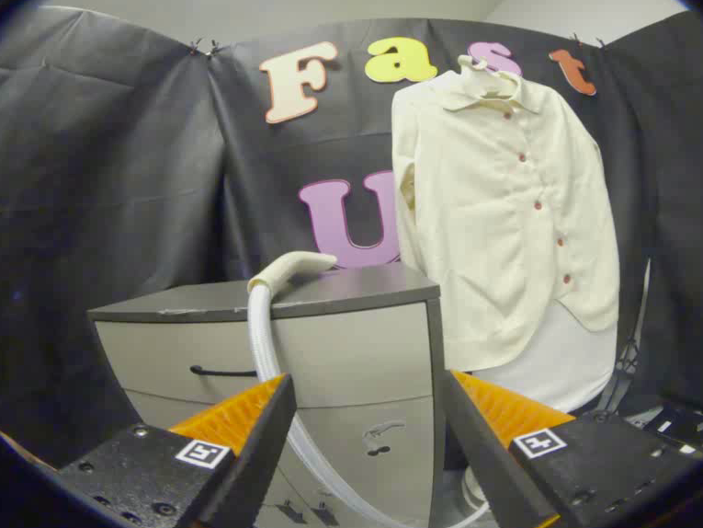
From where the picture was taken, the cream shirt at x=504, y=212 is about 42.9 cm away.
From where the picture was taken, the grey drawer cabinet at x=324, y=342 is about 32.2 cm away.
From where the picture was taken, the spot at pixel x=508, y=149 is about 43.1 cm away.
